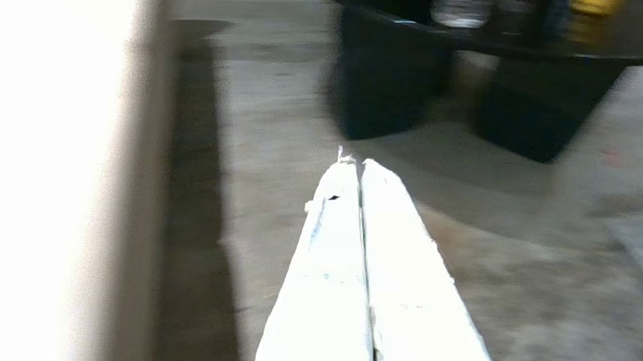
From the camera's viewpoint, is the point at (398, 121) closer in than the point at (405, 39)?
=> No
need distance the point at (73, 225) to the point at (398, 121)
(in centimeters) Round it. Write numbers in words.
=> Ninety-nine centimetres
Would you say the point at (282, 242) or the point at (554, 116) is farther from the camera?
=> The point at (554, 116)
How far away from the viewer does the point at (629, 217) sit, in centimeters? Round it. Write numbers in words.
=> One hundred seventeen centimetres
i need the depth for the point at (474, 177)
(in centimeters) Round it. Write numbers in words.
=> One hundred twenty-three centimetres
